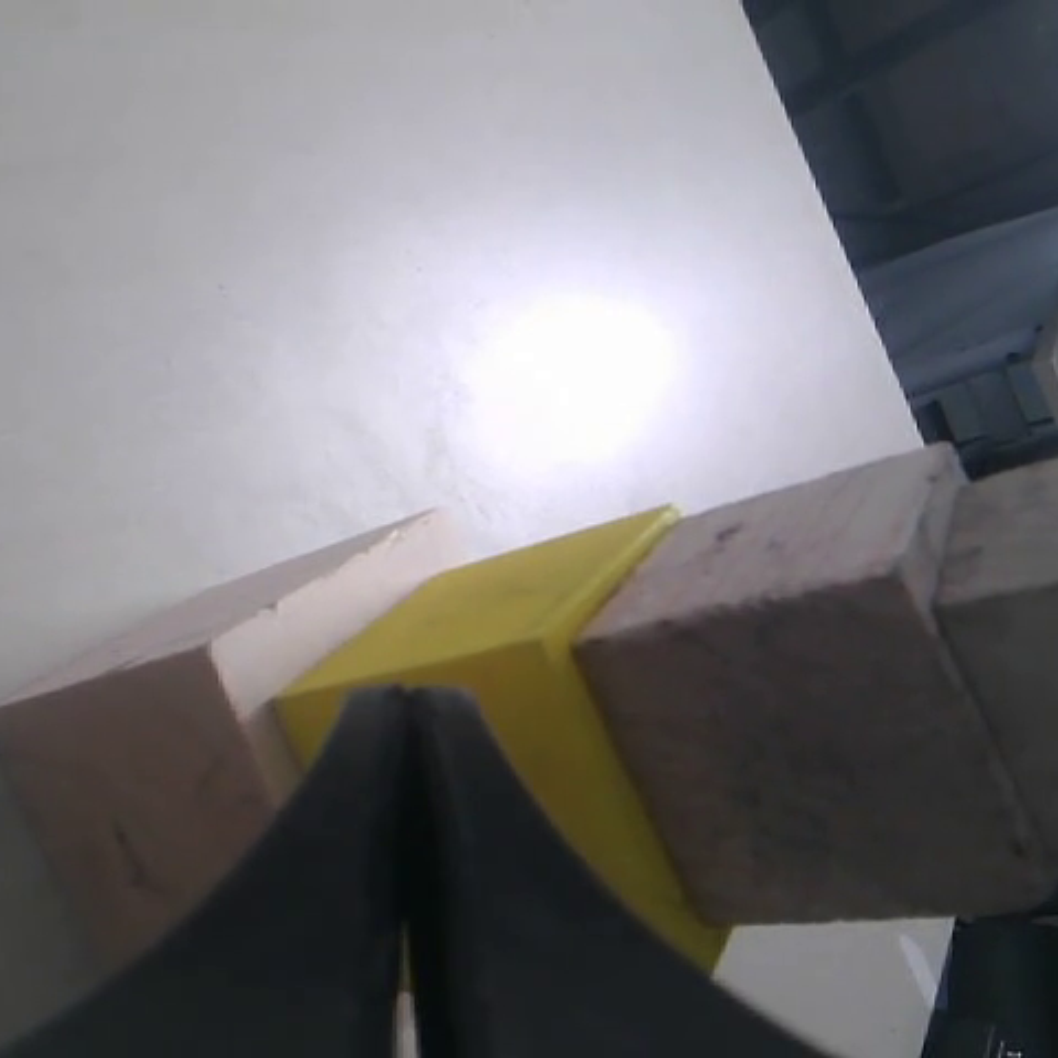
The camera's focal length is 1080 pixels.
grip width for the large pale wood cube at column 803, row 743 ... 4.9 centimeters
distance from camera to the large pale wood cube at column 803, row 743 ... 14.9 centimeters
